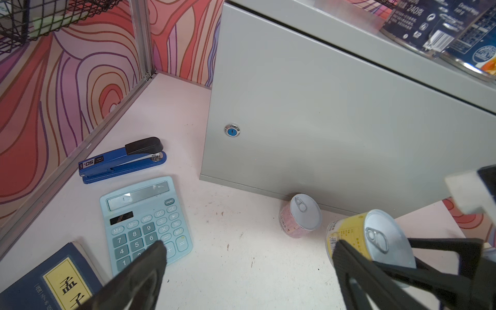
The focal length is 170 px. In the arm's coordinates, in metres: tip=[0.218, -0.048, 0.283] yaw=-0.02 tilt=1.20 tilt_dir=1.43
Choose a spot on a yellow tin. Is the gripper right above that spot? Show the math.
Yellow tin: at (375, 239)
Going straight down, the gripper lands at: (196, 294)
Gap right in the image: about 0.170 m
Gap up in the image: about 0.035 m
Image right, in the arm's axes = (cos(yaw), sin(yaw)) = (cos(-0.02), sin(-0.02)) = (1.000, -0.020)
Image up, in the arm's axes = (-sin(yaw), cos(yaw)) = (0.020, 1.000)
Move = gap right * image right + gap up * image up = 0.170 * (1.000, -0.020) + 0.035 * (0.020, 1.000) = (0.171, 0.032) m
Goal = tip + move = (0.218, -0.048) + (0.171, 0.032) = (0.389, -0.016) m
Distance to move = sqrt(0.171^2 + 0.032^2) = 0.174 m
Lined up (within 0.02 m)? 0.174 >= 0.02, so no
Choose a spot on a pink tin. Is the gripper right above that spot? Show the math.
Pink tin: at (300, 216)
Going straight down, the gripper lands at: (196, 294)
Gap right in the image: about 0.187 m
Gap up in the image: about 0.122 m
Image right, in the arm's axes = (cos(yaw), sin(yaw)) = (cos(-0.02), sin(-0.02)) = (1.000, -0.020)
Image up, in the arm's axes = (-sin(yaw), cos(yaw)) = (0.020, 1.000)
Move = gap right * image right + gap up * image up = 0.187 * (1.000, -0.020) + 0.122 * (0.020, 1.000) = (0.189, 0.118) m
Goal = tip + move = (0.218, -0.048) + (0.189, 0.118) = (0.407, 0.070) m
Distance to move = sqrt(0.189^2 + 0.118^2) = 0.223 m
Lined up (within 0.02 m)? 0.223 >= 0.02, so no
